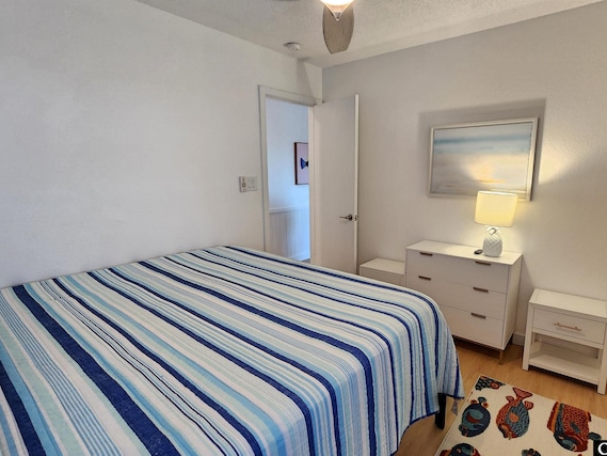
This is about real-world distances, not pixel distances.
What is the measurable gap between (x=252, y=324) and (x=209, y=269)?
0.82 m

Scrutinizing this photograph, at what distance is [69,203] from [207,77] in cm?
129

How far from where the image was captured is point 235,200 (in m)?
2.80

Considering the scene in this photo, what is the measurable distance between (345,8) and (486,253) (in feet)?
6.12

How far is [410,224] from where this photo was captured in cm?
305

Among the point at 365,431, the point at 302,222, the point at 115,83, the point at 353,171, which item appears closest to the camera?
the point at 365,431

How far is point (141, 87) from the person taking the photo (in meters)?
2.19

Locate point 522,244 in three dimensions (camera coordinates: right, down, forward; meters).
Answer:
(1.59, 0.12, 2.48)

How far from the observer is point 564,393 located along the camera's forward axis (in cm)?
204

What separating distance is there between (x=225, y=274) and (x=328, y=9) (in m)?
1.42

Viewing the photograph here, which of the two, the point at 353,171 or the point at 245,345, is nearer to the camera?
the point at 245,345

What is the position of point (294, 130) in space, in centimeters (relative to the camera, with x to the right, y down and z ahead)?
(-11, -127, 448)

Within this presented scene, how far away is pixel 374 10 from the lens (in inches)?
85.7

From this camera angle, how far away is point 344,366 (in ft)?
3.45

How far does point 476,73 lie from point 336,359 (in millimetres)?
2456

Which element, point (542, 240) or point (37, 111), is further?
point (542, 240)

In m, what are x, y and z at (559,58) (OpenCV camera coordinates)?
(1.66, -1.10, 2.21)

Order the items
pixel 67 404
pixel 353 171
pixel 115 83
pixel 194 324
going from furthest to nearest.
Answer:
pixel 353 171 → pixel 115 83 → pixel 194 324 → pixel 67 404

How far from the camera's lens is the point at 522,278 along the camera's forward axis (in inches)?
99.0

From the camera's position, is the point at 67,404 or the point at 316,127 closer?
the point at 67,404

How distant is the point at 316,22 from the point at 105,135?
61.4 inches

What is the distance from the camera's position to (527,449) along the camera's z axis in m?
1.64

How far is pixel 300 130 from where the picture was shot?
14.9ft
